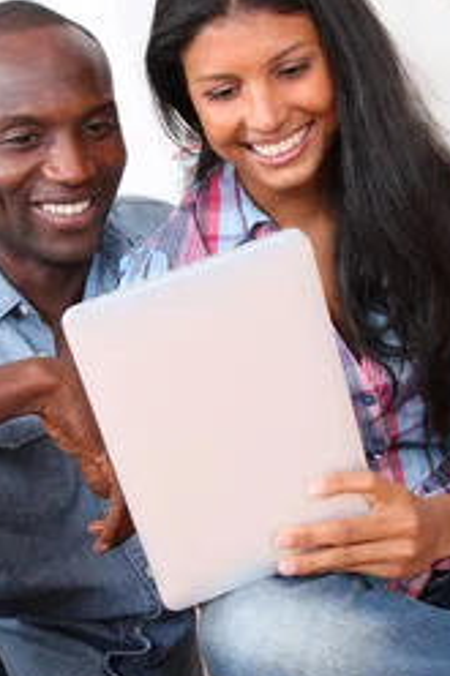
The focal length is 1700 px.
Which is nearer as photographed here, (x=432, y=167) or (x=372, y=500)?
(x=372, y=500)

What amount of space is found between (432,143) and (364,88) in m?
0.07

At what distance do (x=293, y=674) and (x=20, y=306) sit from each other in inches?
15.8

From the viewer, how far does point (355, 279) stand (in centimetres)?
138

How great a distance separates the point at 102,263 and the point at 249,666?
1.38 feet

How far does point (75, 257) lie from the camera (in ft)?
4.72

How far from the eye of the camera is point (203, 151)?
1.46m

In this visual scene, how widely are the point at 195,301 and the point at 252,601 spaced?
26 centimetres

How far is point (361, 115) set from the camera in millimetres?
1366

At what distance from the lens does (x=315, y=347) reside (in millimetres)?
1118

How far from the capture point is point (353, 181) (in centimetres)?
138

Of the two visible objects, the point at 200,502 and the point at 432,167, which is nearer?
the point at 200,502

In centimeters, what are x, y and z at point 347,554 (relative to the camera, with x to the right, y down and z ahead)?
(8, 15, 117)

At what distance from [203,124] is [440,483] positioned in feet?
1.16

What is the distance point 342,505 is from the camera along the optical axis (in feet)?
3.81

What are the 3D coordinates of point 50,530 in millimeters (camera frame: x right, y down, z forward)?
(-141, 155, 1367)

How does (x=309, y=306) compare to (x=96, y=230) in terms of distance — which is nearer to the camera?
(x=309, y=306)

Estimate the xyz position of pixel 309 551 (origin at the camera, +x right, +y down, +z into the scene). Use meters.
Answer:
(0.06, 0.15, 1.17)

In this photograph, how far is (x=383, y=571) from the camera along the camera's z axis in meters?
1.20

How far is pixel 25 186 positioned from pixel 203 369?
15.8 inches

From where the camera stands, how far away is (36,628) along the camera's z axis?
138 centimetres
